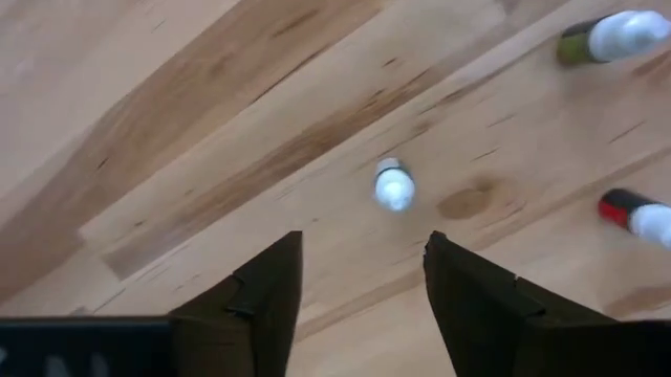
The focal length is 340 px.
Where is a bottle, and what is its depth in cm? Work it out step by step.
Pixel: (394, 183)
Edges: (375, 184), (414, 184)
Size in pixels = 414 - 375 = 39 px
Real size: about 1.8 cm
Depth = focal length * real size / size in pixels = 340 * 1.8 / 39 = 15.7 cm
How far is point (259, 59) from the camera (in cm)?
17.9
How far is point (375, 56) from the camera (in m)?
0.173
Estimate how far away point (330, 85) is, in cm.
18.0
